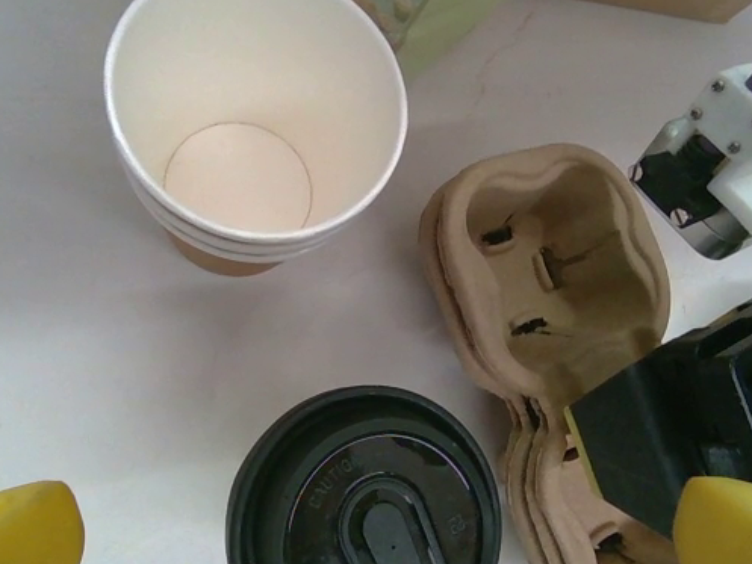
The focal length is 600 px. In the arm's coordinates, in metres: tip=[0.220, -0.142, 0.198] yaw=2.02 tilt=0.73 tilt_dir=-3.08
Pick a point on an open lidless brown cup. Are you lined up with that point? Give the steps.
Open lidless brown cup: at (254, 118)
Where the gripper would land if it went straight down: (284, 472)
Offset right in the picture ≈ -0.005 m
Offset up in the picture ≈ 0.141 m
Picture right, in the arm's axes = (cos(yaw), sin(yaw)) = (cos(2.02), sin(2.02)) = (-0.434, 0.901)
Picture up, in the arm's axes = (-sin(yaw), cos(yaw)) = (-0.901, -0.434)
Move = offset right * picture right + offset up * picture up = -0.005 * (-0.434, 0.901) + 0.141 * (-0.901, -0.434) = (-0.125, -0.066) m
Goal = tip + move = (0.220, -0.142) + (-0.125, -0.066) = (0.095, -0.208) m
Length of the move = sqrt((-0.125)^2 + (-0.066)^2) = 0.141 m
Lined up (within 0.02 m)? 0.141 >= 0.02, so no
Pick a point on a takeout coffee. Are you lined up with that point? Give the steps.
Takeout coffee: at (366, 516)
Where the gripper would land if it went straight down: (284, 472)
Offset right in the picture ≈ 0.023 m
Offset up in the picture ≈ -0.012 m
Picture right, in the arm's axes = (cos(yaw), sin(yaw)) = (cos(2.02), sin(2.02)) = (-0.434, 0.901)
Picture up, in the arm's axes = (-sin(yaw), cos(yaw)) = (-0.901, -0.434)
Move = offset right * picture right + offset up * picture up = 0.023 * (-0.434, 0.901) + (-0.012) * (-0.901, -0.434) = (0.001, 0.026) m
Goal = tip + move = (0.220, -0.142) + (0.001, 0.026) = (0.221, -0.116) m
Length of the move = sqrt(0.001^2 + 0.026^2) = 0.026 m
Lined up (within 0.02 m)? 0.026 >= 0.02, so no
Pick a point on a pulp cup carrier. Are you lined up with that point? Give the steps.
Pulp cup carrier: at (548, 277)
Where the gripper would land if it went straight down: (284, 472)
Offset right in the picture ≈ 0.143 m
Offset up in the picture ≈ 0.083 m
Picture right, in the arm's axes = (cos(yaw), sin(yaw)) = (cos(2.02), sin(2.02)) = (-0.434, 0.901)
Picture up, in the arm's axes = (-sin(yaw), cos(yaw)) = (-0.901, -0.434)
Move = offset right * picture right + offset up * picture up = 0.143 * (-0.434, 0.901) + 0.083 * (-0.901, -0.434) = (-0.137, 0.093) m
Goal = tip + move = (0.220, -0.142) + (-0.137, 0.093) = (0.083, -0.049) m
Length of the move = sqrt((-0.137)^2 + 0.093^2) = 0.166 m
Lined up (within 0.02 m)? 0.166 >= 0.02, so no
